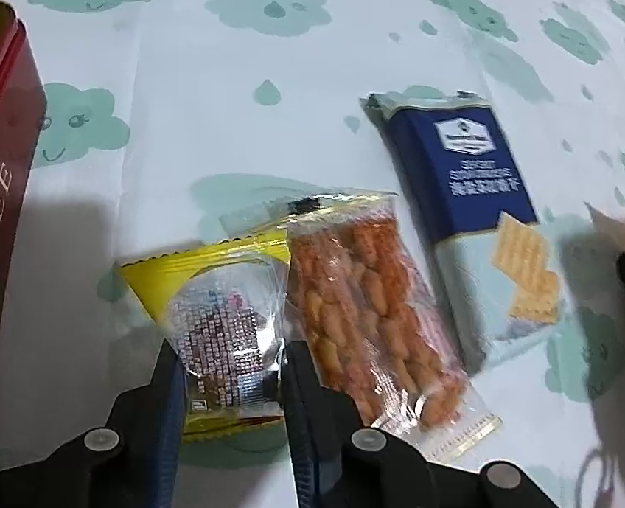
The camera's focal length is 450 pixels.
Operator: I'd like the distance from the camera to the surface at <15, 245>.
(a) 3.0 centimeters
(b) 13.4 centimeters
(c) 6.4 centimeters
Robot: (b)
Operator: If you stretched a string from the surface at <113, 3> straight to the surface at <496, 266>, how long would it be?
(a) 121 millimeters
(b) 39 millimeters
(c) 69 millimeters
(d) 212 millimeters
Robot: (d)
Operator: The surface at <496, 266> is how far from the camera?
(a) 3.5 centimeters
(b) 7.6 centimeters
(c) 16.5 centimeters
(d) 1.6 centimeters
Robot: (c)
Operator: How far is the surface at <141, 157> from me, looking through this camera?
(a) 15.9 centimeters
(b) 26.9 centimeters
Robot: (a)
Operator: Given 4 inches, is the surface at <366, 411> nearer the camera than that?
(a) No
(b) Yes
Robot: (a)
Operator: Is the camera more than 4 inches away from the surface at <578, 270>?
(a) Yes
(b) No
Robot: (a)
